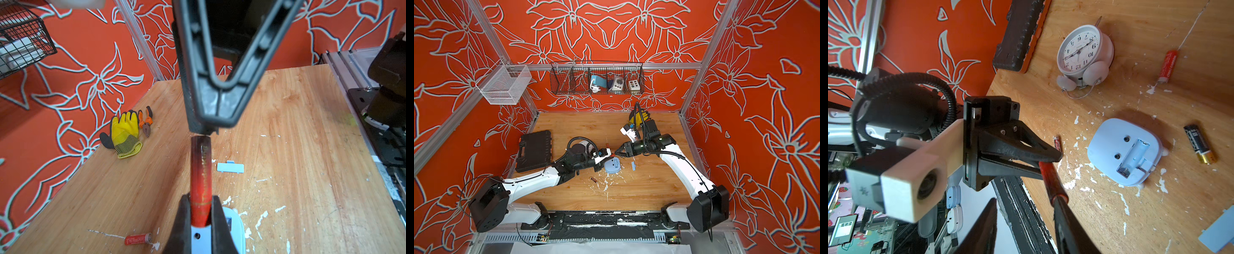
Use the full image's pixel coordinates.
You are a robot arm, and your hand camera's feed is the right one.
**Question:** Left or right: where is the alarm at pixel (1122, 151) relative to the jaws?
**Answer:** right

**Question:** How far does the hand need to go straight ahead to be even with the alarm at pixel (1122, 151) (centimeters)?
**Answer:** approx. 12.3 cm

